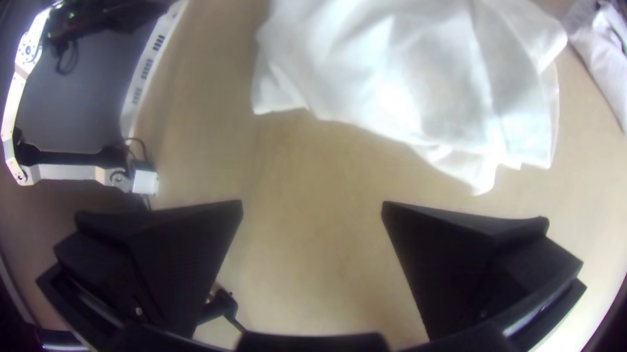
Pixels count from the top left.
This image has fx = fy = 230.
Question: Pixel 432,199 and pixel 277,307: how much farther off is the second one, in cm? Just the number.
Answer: 5.3

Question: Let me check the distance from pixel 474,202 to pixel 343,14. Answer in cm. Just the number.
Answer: 19.1

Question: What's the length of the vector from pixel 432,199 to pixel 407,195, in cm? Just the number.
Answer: 2.4

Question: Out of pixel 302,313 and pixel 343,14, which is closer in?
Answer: pixel 343,14

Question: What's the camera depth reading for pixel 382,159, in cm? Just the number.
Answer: 20.8

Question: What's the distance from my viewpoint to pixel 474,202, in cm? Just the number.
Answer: 16.1

